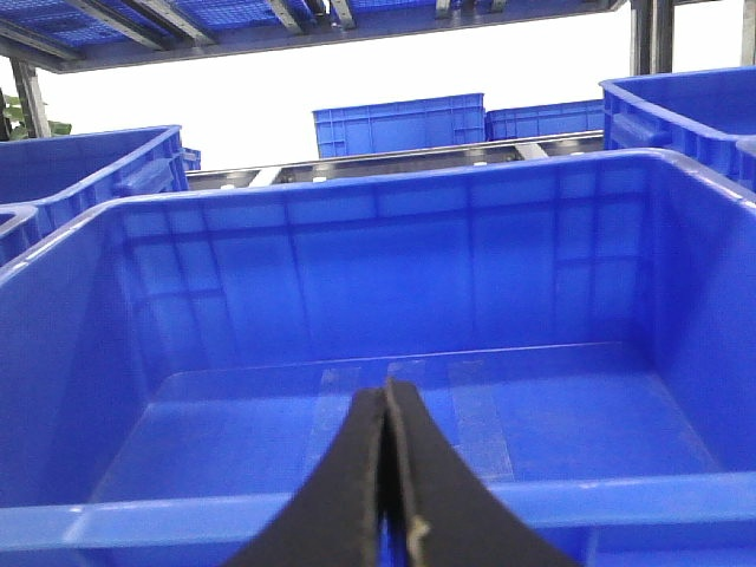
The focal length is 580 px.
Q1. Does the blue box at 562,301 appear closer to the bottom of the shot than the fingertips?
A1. no

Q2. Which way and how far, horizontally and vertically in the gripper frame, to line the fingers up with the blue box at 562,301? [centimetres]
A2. right by 14.6 and down by 11.7

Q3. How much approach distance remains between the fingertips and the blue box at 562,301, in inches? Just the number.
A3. 13.1

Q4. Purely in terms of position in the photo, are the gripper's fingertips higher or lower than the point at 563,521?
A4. higher

